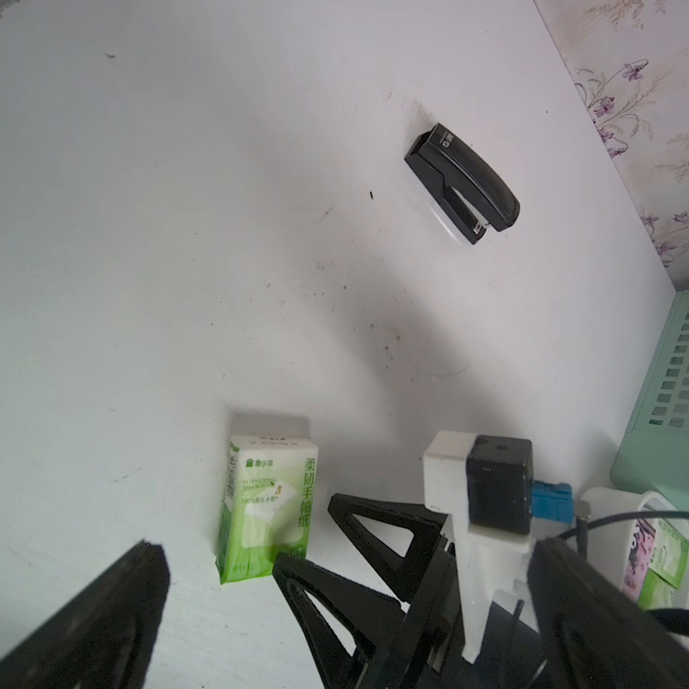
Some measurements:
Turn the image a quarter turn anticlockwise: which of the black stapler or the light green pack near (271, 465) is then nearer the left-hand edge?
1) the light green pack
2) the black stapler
2)
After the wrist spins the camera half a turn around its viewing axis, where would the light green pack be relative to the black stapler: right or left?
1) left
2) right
2)
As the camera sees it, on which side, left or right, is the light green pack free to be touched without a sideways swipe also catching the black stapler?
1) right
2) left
2)
